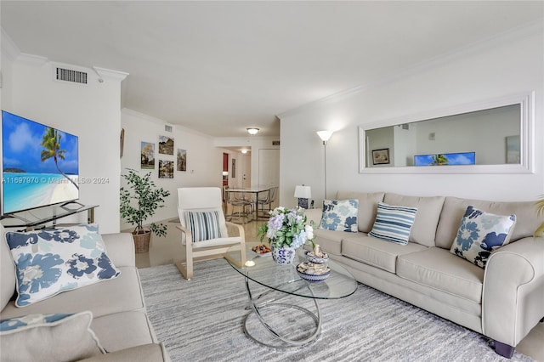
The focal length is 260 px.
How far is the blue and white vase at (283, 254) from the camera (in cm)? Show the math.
Edge pixels: (271, 255), (295, 255)
Actual span ≈ 18.3 cm
Span in the image = 295 - 271 = 24 px
Depth = focal length × actual span / span in the image = 260 × 18.3 / 24 = 198.2 cm
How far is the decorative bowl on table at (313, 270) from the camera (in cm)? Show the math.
Edge pixels: (296, 269), (330, 273)
Actual span ≈ 24.4 cm
Span in the image = √((330 - 296)² + (273 - 269)²) = 34 px
Depth = focal length × actual span / span in the image = 260 × 24.4 / 34 = 186.6 cm
